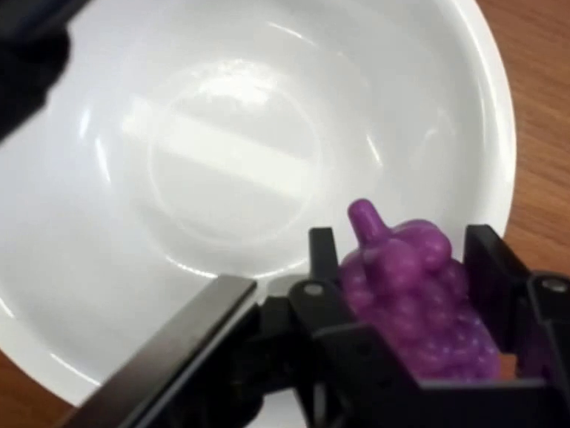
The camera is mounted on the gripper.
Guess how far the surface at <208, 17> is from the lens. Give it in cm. ~25.2 centimetres
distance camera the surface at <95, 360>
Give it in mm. ~204 millimetres
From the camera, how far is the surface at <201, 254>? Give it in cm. ~25.7 centimetres
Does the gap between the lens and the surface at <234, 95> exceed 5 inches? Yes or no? Yes
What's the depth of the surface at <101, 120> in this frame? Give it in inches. ~9.9 inches
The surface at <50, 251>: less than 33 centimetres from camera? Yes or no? Yes
